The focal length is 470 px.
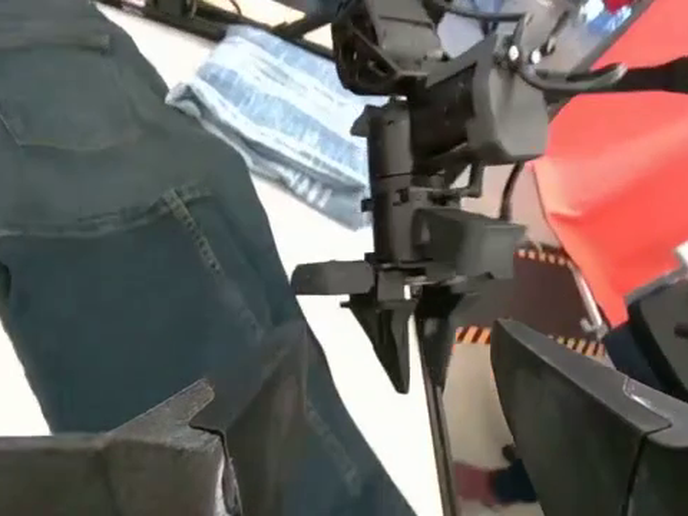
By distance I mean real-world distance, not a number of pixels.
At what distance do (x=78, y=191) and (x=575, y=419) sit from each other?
50.4 centimetres

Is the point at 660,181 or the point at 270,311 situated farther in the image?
the point at 660,181

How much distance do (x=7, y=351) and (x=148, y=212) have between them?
17.7cm

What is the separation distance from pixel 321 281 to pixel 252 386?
229mm

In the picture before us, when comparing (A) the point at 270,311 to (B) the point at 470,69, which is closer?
(B) the point at 470,69

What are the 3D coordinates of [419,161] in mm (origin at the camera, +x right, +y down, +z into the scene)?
(55, -70, 336)

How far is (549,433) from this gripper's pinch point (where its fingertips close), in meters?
0.039

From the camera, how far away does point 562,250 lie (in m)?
2.615

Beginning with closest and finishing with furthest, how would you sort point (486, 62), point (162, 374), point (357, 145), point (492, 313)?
point (486, 62) < point (162, 374) < point (357, 145) < point (492, 313)

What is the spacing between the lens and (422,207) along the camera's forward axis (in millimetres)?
336

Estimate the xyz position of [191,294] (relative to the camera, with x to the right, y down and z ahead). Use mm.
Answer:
(-150, 36, 461)

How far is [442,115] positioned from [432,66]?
60 mm

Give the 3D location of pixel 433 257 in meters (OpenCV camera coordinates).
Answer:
(0.063, -0.001, 0.325)

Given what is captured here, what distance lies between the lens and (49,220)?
0.440m

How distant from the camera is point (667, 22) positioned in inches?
90.07

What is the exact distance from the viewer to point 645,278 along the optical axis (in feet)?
7.967

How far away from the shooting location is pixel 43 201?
44.6 centimetres

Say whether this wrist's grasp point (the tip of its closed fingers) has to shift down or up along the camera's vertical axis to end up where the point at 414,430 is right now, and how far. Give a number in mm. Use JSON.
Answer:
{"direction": "down", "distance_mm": 165}

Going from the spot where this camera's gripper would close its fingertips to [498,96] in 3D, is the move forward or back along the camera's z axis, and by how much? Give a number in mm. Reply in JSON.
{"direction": "forward", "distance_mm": 173}

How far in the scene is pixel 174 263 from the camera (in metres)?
0.470

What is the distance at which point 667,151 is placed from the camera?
2.324m

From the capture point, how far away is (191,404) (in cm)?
6.7

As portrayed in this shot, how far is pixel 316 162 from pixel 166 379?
0.322 m

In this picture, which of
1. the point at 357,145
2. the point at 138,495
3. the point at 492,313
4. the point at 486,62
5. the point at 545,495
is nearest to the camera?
the point at 138,495

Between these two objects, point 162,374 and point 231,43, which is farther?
point 231,43

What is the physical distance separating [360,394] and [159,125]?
0.390 m

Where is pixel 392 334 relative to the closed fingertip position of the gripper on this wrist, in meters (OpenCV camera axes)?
(0.022, 0.036, 0.230)
